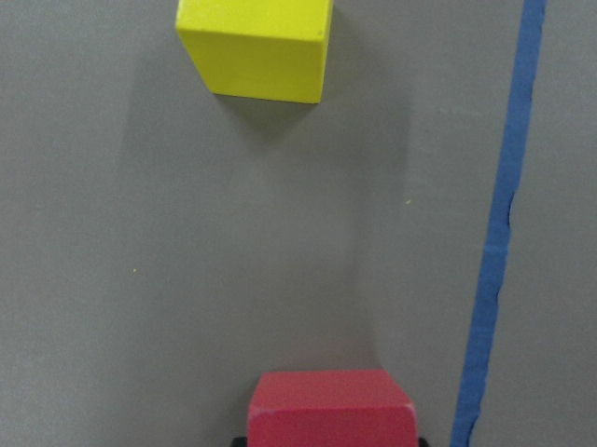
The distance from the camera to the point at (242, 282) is 0.186 meters.
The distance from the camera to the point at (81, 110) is 0.197 meters.
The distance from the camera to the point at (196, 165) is 0.192 meters.
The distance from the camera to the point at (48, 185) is 0.194 meters.
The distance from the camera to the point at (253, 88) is 0.183 meters.
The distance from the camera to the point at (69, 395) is 0.185 meters.
